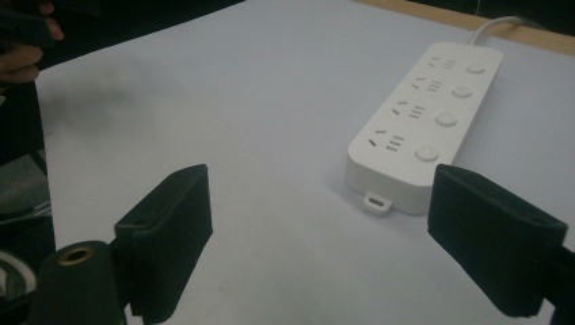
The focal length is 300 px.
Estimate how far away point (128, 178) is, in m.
0.26
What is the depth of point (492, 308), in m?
0.16
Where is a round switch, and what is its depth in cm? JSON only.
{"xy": [426, 152], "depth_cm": 19.7}
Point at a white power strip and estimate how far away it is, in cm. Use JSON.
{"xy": [410, 138], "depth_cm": 21.0}
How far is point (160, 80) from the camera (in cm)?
38.6
